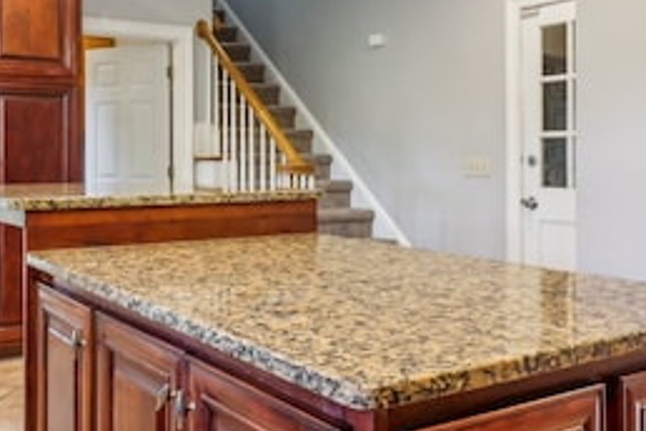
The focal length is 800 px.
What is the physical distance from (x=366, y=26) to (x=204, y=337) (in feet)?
15.6

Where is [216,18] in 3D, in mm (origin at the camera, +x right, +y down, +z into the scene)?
(-959, -1751, 6981)

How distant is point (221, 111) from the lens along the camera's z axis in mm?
5522

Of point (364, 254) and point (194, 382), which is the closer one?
point (194, 382)

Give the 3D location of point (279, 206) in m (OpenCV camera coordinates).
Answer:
(-0.14, -0.03, 2.39)

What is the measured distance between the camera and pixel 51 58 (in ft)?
14.2

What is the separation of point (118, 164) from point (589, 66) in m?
3.42

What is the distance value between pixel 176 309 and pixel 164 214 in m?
0.92

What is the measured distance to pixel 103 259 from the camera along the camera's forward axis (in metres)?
1.83

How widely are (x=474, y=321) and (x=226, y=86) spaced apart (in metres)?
4.49

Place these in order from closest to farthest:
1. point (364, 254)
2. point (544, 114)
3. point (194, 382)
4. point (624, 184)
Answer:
1. point (194, 382)
2. point (364, 254)
3. point (624, 184)
4. point (544, 114)

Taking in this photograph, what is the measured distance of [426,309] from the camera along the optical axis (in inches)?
52.3

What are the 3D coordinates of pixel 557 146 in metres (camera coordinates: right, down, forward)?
(1.26, -0.38, 4.54)

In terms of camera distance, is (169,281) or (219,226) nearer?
(169,281)

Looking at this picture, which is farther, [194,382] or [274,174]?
[274,174]

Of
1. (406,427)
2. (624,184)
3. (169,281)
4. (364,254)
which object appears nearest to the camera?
(406,427)

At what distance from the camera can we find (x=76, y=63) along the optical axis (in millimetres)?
4407

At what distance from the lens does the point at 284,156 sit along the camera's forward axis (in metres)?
5.19

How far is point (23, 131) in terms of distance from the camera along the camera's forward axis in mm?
4248

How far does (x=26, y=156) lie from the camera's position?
4.27 m

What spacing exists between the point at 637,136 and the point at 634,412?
1966 mm

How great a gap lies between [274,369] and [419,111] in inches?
172

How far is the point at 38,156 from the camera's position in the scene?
4.30m
